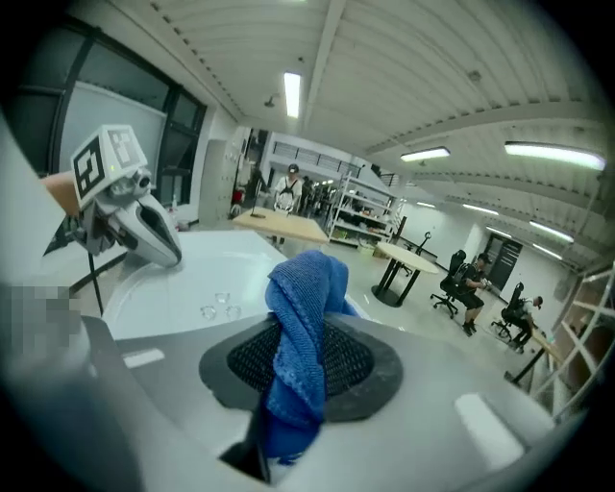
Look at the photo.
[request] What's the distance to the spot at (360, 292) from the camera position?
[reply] 2.06 meters
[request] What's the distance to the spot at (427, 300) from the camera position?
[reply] 2.14 meters
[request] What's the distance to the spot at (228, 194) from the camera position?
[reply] 3.06 meters
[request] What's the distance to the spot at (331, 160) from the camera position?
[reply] 4.86 meters
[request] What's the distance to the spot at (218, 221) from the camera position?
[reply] 2.92 meters
